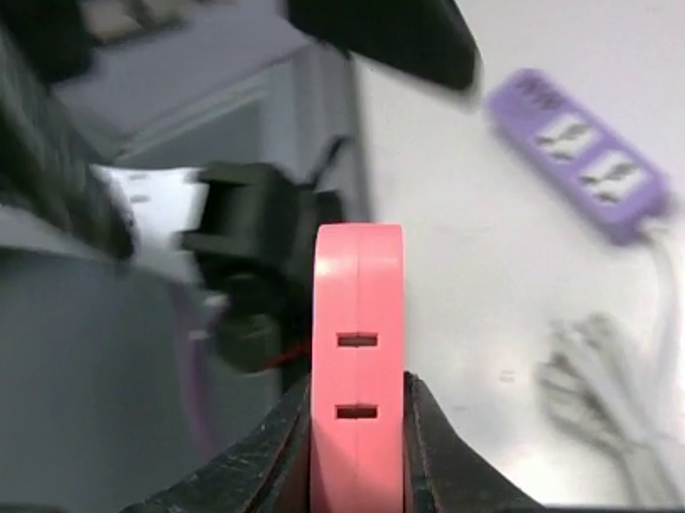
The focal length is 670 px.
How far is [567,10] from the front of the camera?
0.565m

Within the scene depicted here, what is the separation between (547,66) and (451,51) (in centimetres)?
42.2

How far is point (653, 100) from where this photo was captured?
0.485 metres

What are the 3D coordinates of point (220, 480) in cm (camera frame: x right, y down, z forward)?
(-1.6, 3.0, 8.7)

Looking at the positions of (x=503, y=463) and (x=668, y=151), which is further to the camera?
(x=668, y=151)

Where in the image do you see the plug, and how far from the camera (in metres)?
(358, 296), 0.122 metres

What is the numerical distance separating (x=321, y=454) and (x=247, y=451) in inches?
0.42

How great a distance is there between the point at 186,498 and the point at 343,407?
0.134ft

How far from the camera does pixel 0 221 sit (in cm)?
43.2

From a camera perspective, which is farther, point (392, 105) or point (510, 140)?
point (392, 105)

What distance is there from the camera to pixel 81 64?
0.596 feet

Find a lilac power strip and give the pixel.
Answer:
(581, 161)

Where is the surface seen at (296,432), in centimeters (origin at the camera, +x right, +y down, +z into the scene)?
(-0.7, 2.9, 10.6)

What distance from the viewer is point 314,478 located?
0.284ft

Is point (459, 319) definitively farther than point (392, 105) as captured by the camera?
No

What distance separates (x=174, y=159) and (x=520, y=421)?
472 mm

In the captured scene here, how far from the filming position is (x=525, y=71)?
516 mm

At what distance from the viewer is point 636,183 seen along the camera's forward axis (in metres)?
0.428

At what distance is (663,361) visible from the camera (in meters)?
0.396
